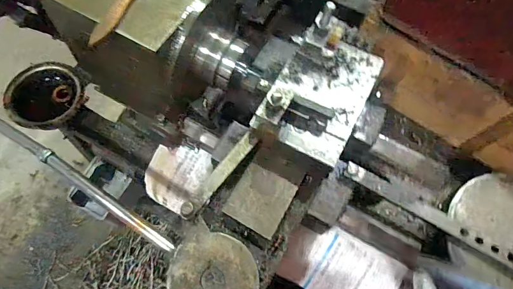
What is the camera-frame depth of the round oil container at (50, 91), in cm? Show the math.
Edge pixels: (2, 99), (85, 99)
Actual size parallel to the image plane ≈ 14.7 cm
Apparent size = 85 - 2 = 83 px
Focal length ≈ 360 px
Depth = focal length · actual size / apparent size = 360 · 14.7 / 83 = 63.8 cm
